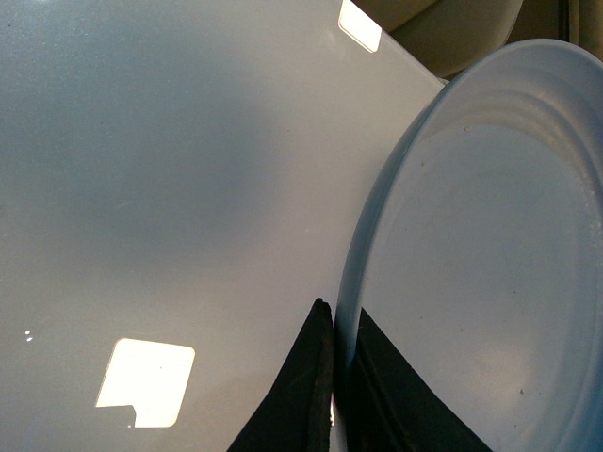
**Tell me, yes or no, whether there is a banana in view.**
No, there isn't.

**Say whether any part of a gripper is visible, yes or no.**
Yes, it is.

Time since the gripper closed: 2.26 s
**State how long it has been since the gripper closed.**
It has been 2.26 seconds since the gripper closed.

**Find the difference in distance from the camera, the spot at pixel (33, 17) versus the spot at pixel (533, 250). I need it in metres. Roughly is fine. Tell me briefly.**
Close to 0.12 m.

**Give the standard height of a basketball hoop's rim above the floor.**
A standard basketball rim is 10 feet, or about 3.05 metres, above the floor.

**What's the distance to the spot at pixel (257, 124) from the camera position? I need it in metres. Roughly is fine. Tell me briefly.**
I'd estimate 0.39 m.

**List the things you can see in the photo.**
A pale round plate, black gripper fingers, a smooth light grey surface with bright reflections, and something brownish at the top right.

